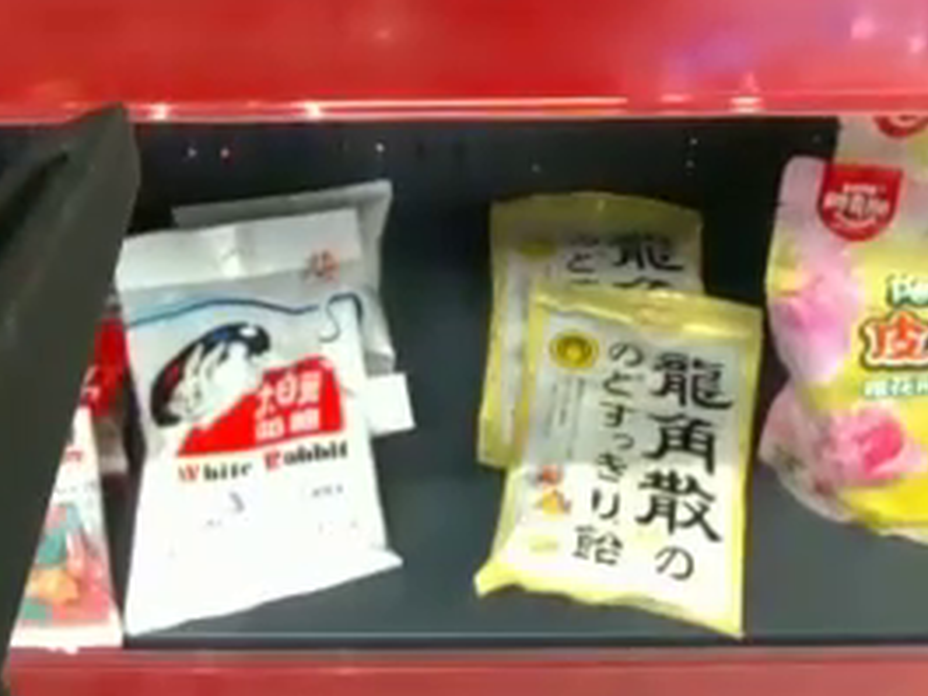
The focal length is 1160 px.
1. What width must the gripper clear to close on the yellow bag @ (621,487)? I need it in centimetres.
12
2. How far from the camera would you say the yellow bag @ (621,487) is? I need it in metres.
0.59
